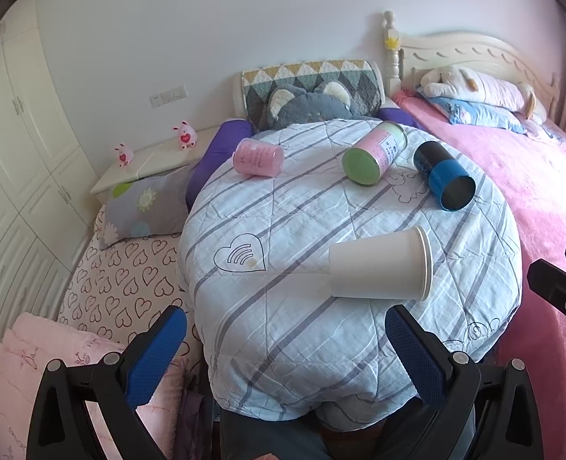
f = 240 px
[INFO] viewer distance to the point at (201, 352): 65 cm.
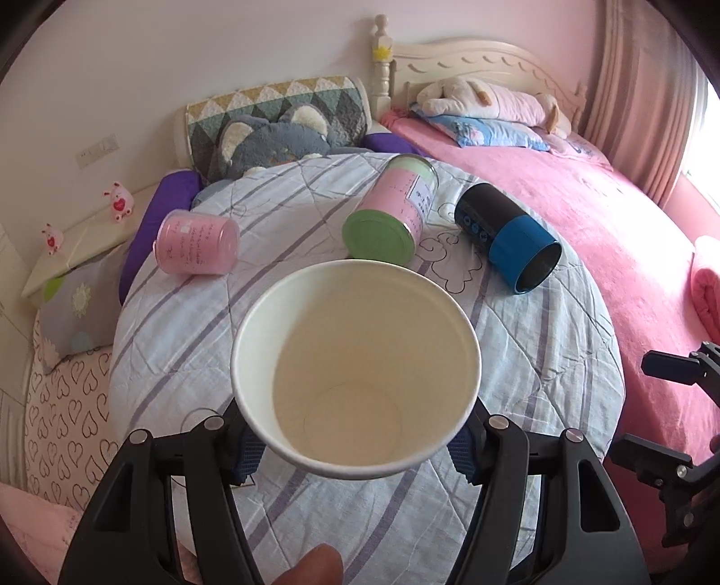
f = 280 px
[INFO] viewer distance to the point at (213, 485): 5 cm.
